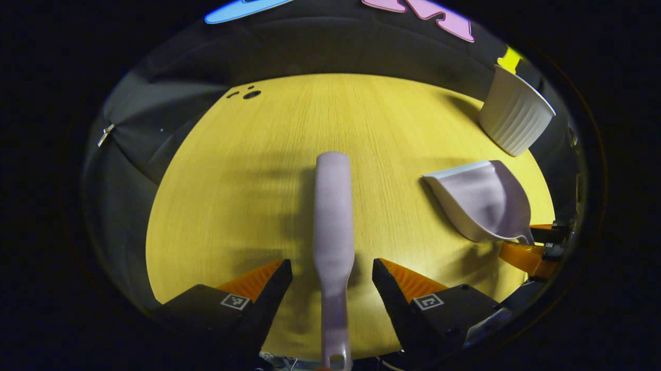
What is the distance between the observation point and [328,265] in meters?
0.11

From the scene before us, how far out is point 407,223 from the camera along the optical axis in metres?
0.18

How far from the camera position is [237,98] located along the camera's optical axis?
1.212 ft

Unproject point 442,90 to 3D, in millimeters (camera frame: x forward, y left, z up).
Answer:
(393, -391, 380)

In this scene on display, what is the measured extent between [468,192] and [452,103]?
0.37 metres

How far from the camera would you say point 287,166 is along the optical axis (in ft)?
0.74

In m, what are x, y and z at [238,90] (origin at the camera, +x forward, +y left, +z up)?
(0.410, 0.303, 0.364)

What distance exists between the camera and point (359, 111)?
293 mm

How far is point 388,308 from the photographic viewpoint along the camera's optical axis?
0.257ft

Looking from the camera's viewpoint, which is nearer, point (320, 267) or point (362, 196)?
point (320, 267)

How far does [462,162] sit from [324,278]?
11.48 inches

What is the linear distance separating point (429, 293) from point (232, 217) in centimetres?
22.3

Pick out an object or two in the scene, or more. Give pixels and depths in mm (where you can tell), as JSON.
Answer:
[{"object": "dustpan", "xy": [483, 201]}, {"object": "bin", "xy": [512, 120]}, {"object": "yellow wooden desktop", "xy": [245, 206], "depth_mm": 195}, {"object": "pale lilac small broom", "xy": [333, 222], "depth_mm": 128}]

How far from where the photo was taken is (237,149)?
25.0 centimetres

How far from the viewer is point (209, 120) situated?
0.32m

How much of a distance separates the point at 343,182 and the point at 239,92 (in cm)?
50.5

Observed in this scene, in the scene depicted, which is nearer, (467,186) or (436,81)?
(467,186)

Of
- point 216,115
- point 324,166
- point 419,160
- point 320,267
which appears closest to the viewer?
point 320,267
